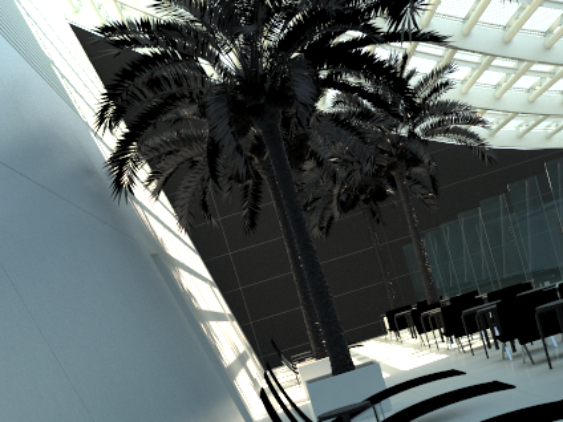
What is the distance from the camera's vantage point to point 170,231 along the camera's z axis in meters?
28.8

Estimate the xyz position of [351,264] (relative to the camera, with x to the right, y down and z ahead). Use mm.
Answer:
(2396, 1847, 40481)

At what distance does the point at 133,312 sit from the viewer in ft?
36.9

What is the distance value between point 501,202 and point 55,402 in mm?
19029

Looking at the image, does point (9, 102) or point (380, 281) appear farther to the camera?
point (380, 281)

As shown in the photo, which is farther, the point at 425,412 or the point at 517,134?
the point at 517,134

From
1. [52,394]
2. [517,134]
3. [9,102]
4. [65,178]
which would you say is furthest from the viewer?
[517,134]

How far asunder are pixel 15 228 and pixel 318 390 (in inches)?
322

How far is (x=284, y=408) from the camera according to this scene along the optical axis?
1015 cm

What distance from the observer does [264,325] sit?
40275 millimetres

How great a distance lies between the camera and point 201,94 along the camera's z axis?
21.6 m

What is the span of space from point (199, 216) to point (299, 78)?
26.3 meters

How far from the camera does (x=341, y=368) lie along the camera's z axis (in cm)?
1562

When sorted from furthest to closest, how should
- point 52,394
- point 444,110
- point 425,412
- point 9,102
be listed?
1. point 444,110
2. point 9,102
3. point 425,412
4. point 52,394

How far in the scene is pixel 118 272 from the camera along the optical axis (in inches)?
473

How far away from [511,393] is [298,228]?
161 inches

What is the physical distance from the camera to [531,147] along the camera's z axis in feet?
133

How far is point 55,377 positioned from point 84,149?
11025 millimetres

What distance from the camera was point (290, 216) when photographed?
15897 millimetres

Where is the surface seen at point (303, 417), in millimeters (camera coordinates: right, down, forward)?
(238, 2183, 12322)

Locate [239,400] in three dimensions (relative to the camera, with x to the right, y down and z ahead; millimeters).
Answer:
(-708, 3148, 19437)

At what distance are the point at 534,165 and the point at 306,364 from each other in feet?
71.2

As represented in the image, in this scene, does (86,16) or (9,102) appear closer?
(9,102)
